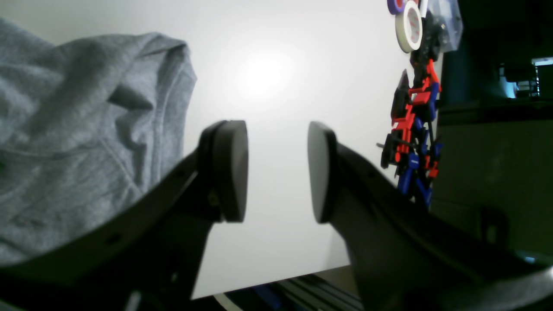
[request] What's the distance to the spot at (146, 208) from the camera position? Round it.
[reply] 7 centimetres
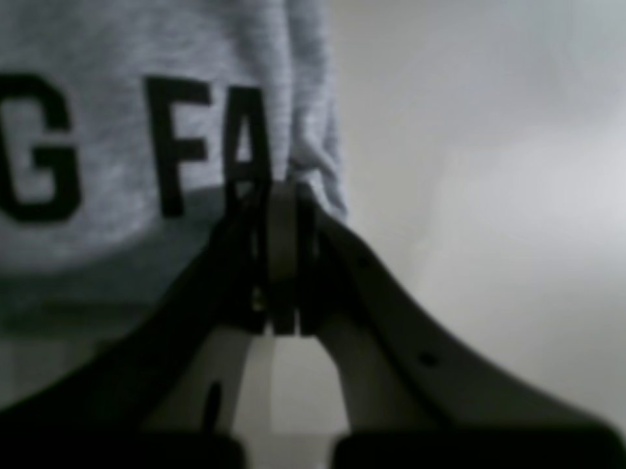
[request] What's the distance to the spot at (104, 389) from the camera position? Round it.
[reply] 5 centimetres
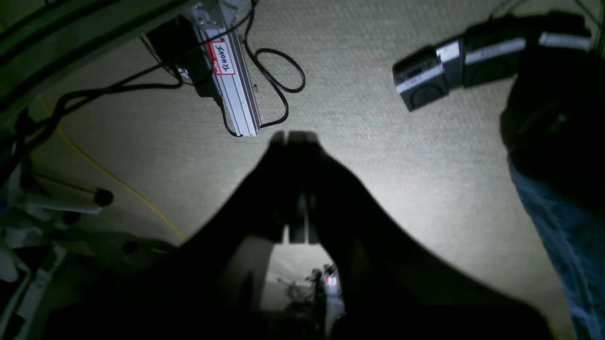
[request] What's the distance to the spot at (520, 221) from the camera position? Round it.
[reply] 93 centimetres
